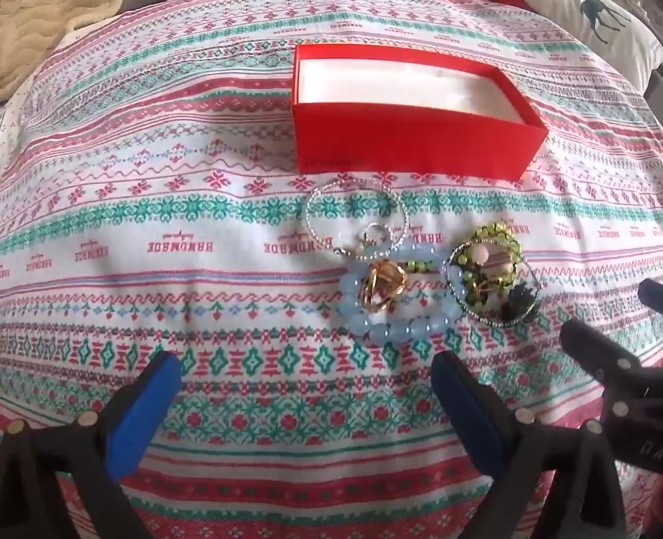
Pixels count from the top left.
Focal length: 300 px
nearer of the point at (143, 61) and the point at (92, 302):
The point at (92, 302)
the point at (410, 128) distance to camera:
16.5 centimetres
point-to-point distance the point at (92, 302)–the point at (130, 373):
5.8 centimetres
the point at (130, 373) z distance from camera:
13.1 centimetres
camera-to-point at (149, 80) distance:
22.8 centimetres
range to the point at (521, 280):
16.8 centimetres
